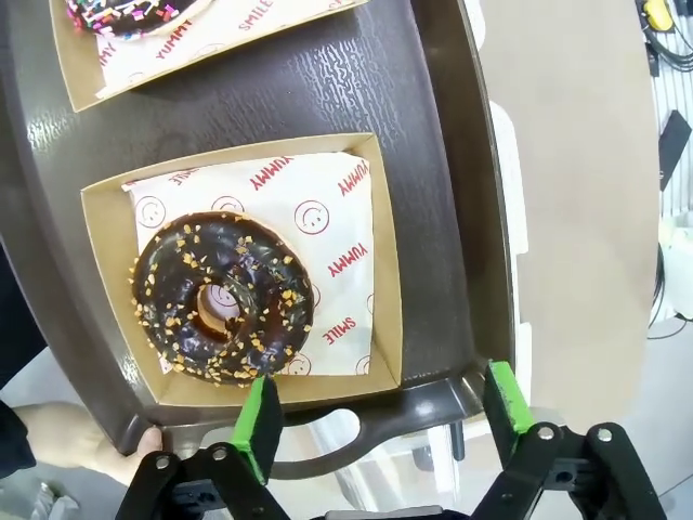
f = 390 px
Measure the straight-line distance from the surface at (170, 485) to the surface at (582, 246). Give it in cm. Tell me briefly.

Around 50.8 centimetres.

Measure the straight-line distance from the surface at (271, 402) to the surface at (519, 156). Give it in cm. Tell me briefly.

Around 38.8 centimetres.

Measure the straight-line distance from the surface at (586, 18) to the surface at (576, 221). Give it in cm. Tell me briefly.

Around 25.4 centimetres.

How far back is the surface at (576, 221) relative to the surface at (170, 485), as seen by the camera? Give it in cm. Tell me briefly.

Close to 34.9 centimetres.

